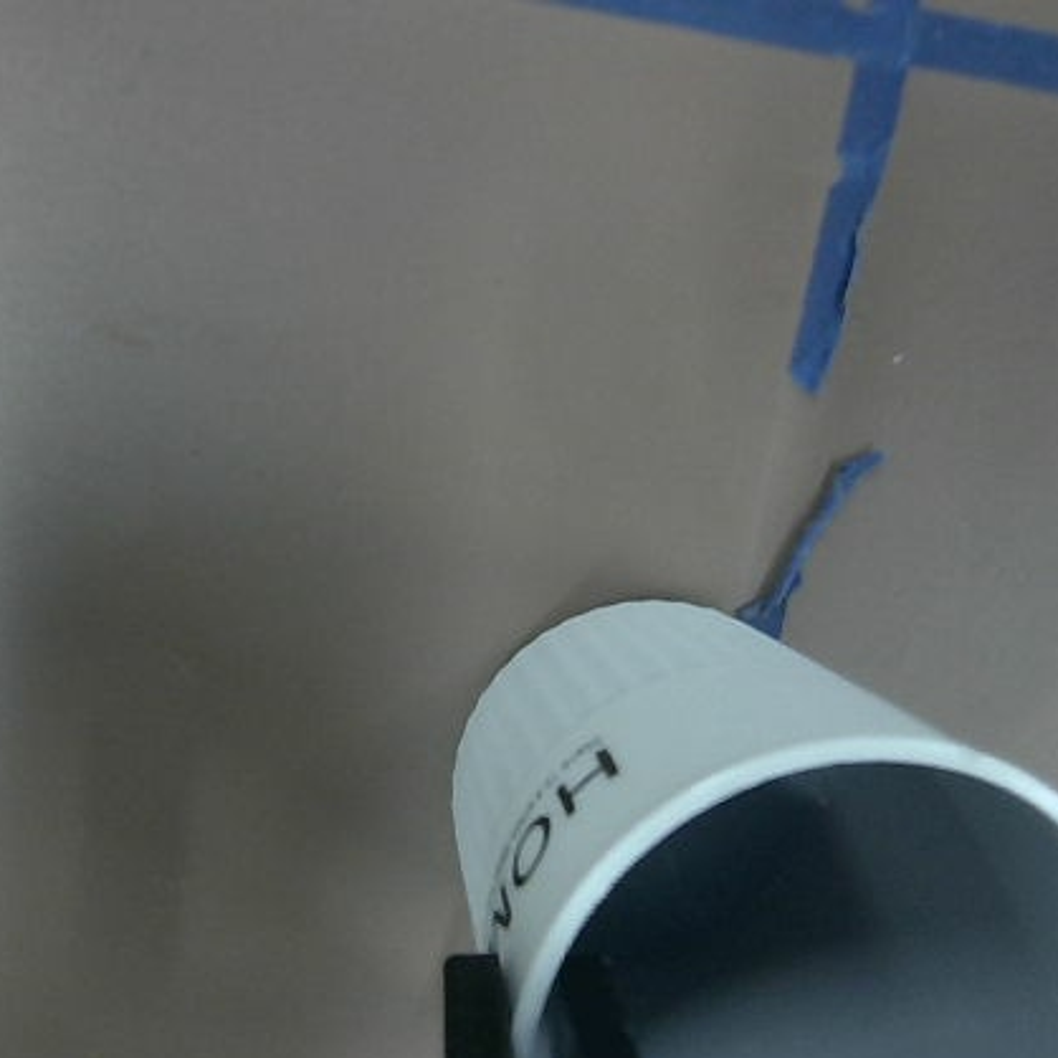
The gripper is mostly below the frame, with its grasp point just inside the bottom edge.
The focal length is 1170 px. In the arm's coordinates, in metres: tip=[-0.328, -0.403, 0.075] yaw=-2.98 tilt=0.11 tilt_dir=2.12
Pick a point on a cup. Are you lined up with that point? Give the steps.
Cup: pixel (859, 925)
Where the gripper would land: (504, 934)
Offset right in the picture ≈ 0.063 m
Offset up in the picture ≈ -0.007 m
Picture right, in the arm's axes = (cos(yaw), sin(yaw)) = (cos(-2.98), sin(-2.98)) = (-0.987, -0.161)
Picture up, in the arm's axes = (-sin(yaw), cos(yaw)) = (0.161, -0.987)
Move = offset right × picture right + offset up × picture up = 0.063 × (-0.987, -0.161) + (-0.007) × (0.161, -0.987) = (-0.063, -0.003) m
Goal = tip + move = (-0.328, -0.403) + (-0.063, -0.003) = (-0.391, -0.406) m
Length of the move = √((-0.063)² + (-0.003)²) = 0.063 m
Lined up (within 0.02 m)? 0.063 ≥ 0.02, so no
